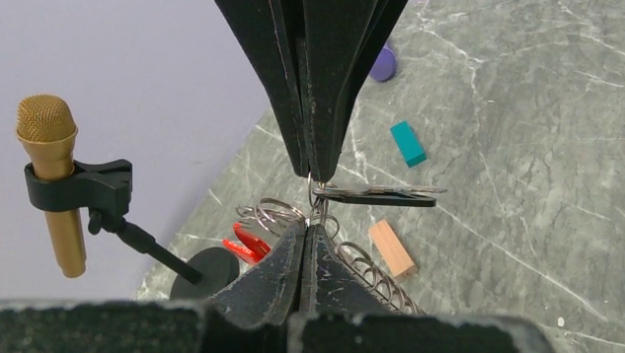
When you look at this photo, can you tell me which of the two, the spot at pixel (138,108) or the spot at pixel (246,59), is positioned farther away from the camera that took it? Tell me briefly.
The spot at pixel (246,59) sits farther back.
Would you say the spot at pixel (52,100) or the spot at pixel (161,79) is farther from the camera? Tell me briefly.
The spot at pixel (161,79), by depth.
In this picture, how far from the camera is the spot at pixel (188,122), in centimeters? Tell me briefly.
Close to 71.5 cm.
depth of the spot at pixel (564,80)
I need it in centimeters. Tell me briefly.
49.6 cm from the camera.
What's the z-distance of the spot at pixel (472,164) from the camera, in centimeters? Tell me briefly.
It's 48.9 cm away.
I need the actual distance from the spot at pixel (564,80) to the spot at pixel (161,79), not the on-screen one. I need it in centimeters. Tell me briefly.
Best guess: 56.5 cm.
